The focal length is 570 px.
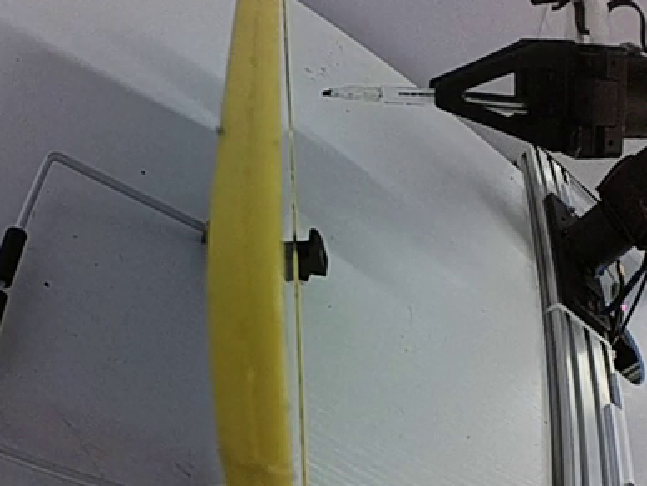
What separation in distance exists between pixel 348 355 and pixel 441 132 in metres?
0.36

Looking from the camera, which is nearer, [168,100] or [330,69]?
[168,100]

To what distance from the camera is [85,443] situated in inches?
8.08

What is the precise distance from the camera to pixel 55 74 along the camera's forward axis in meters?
0.33

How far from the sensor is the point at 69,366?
221mm

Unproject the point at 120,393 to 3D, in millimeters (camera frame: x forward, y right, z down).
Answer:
(228, -88, 65)

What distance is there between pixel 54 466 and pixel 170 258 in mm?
130

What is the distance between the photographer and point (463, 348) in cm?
38.8

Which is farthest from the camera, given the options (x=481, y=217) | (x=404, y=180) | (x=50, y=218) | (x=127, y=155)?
(x=481, y=217)

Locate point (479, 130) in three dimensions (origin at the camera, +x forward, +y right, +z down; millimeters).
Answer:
(704, 202, -145)

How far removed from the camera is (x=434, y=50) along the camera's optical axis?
668 millimetres

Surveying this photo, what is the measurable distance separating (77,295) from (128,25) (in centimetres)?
25.5

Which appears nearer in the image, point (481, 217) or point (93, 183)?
point (93, 183)

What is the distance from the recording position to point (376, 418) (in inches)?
11.91

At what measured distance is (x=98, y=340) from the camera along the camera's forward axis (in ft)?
0.78

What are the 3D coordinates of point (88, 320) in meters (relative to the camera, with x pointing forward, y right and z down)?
(0.240, -0.106, 0.035)

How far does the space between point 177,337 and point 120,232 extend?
0.06m

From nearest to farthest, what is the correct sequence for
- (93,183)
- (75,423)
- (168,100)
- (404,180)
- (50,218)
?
(75,423)
(50,218)
(93,183)
(168,100)
(404,180)

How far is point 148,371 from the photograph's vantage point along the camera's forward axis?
0.797 feet

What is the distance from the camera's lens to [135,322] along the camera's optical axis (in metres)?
0.26

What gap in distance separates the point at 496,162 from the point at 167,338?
0.51m

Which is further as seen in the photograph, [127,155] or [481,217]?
[481,217]

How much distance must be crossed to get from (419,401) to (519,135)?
0.551ft
